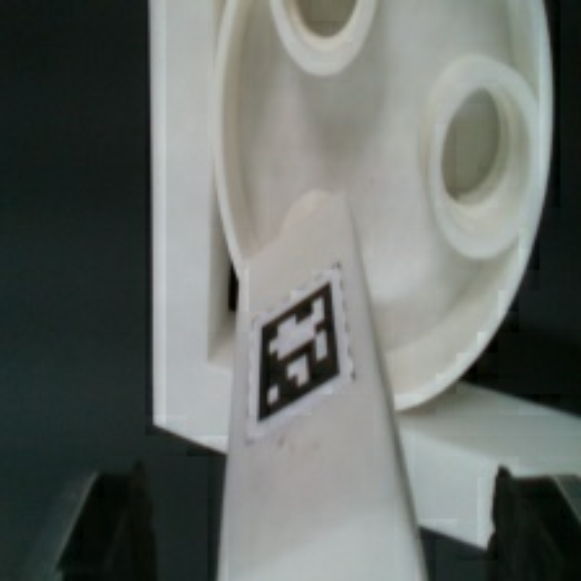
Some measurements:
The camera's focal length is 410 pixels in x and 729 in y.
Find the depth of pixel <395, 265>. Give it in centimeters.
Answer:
15.4
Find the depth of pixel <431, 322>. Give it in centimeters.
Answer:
15.5
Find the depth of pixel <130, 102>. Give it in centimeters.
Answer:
16.3
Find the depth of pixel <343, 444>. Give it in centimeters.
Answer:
7.9
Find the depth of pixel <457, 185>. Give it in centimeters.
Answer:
14.6
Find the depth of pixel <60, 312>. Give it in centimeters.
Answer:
18.6
